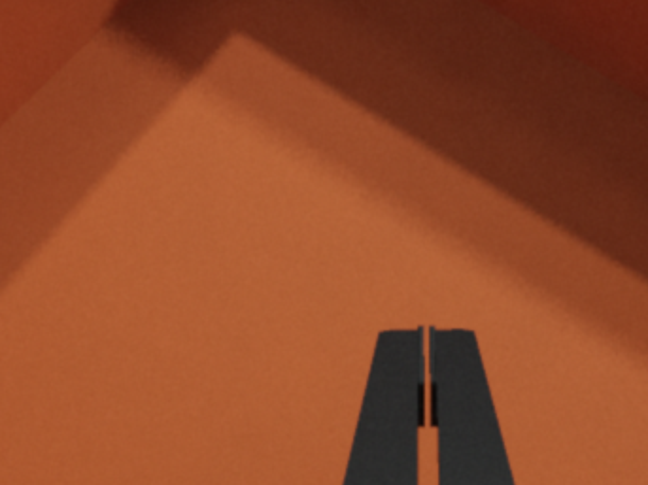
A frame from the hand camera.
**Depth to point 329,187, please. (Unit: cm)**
24.5 cm

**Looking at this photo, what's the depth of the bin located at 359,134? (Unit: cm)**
25.3 cm

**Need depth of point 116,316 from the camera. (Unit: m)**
0.223 m

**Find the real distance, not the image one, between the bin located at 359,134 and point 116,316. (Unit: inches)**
3.4 in

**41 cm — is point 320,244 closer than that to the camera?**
yes

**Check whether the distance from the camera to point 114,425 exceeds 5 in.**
yes

